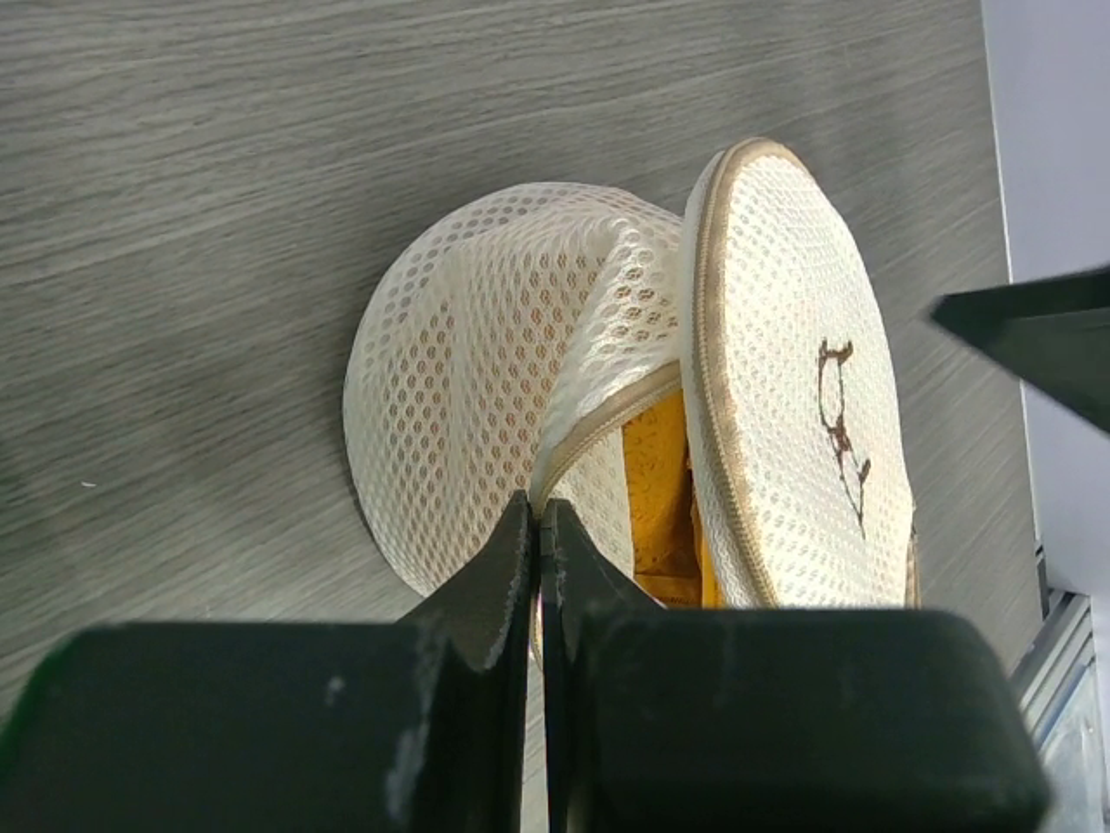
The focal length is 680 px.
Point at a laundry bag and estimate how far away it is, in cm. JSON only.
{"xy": [680, 377], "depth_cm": 13.7}
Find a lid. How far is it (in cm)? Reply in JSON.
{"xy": [788, 373], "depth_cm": 15.8}
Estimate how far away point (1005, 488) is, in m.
0.531
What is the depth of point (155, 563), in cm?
18.8
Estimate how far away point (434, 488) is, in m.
0.195
